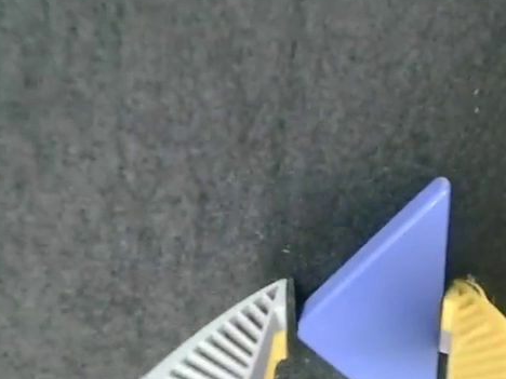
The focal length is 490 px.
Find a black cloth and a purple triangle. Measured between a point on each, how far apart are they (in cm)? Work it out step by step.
Black cloth: at (149, 130), depth ~ 10.1 cm
Purple triangle: at (382, 313), depth ~ 11.1 cm
Gap across the image ~ 6.3 cm
Depth gap = 11.1 - 10.1 = 1.0 cm
Total distance = sqrt(gap across the image**2 + depth gap**2) = sqrt(6.3**2 + 1.0**2) = 6.4 cm
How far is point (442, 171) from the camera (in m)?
0.11
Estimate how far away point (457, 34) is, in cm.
9.5
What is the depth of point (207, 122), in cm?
10.1
